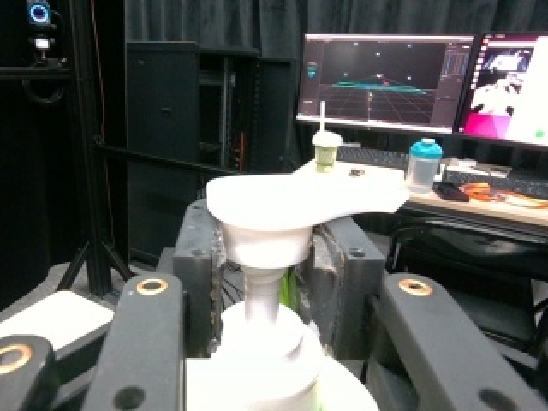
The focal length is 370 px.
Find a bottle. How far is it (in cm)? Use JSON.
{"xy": [427, 151], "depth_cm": 108.4}
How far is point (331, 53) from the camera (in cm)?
146.7
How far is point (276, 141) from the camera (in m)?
1.874
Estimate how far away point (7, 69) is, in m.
1.220
